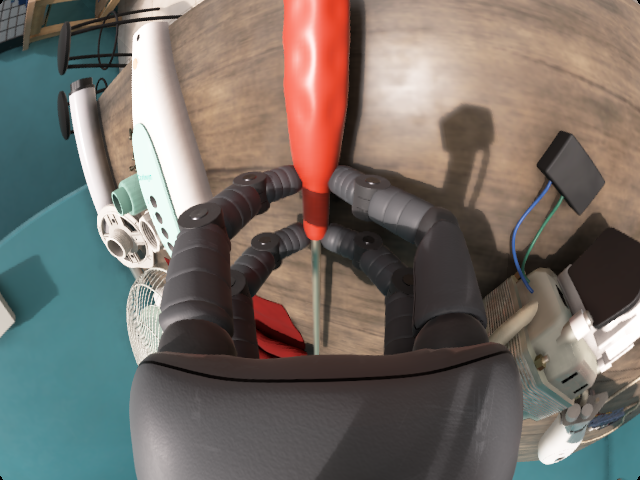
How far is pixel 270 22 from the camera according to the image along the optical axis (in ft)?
0.326

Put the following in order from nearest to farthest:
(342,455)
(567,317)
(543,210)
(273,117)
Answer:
(342,455) < (567,317) < (543,210) < (273,117)

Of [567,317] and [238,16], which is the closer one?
[567,317]

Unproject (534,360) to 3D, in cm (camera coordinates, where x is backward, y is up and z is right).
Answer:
(-6.3, -5.1, 9.1)

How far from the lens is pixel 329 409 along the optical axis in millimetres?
26

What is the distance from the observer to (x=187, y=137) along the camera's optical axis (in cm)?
16.3

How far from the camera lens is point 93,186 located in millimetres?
254

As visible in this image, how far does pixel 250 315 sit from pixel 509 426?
0.094 m

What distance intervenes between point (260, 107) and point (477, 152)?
130mm

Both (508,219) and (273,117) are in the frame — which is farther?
(273,117)

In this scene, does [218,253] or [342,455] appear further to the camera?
[218,253]

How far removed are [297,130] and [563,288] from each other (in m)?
0.156

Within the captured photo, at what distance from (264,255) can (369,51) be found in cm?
11.9

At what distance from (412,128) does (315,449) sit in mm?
127

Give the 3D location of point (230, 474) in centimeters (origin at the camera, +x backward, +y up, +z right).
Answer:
(-1.8, -2.9, -1.1)

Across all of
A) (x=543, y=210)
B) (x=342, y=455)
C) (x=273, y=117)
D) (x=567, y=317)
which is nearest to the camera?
(x=342, y=455)

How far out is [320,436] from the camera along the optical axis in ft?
0.075

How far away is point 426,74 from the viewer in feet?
0.290

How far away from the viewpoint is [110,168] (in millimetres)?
280

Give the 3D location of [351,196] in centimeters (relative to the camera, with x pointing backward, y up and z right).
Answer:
(-10.5, 1.9, 1.4)

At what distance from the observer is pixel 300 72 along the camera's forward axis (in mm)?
81

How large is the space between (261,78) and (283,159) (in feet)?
0.184

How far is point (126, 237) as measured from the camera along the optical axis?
291mm
